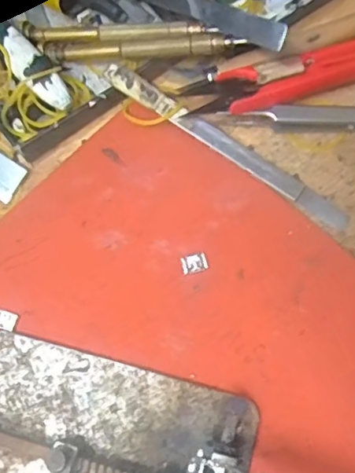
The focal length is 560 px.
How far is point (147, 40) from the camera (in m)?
0.255
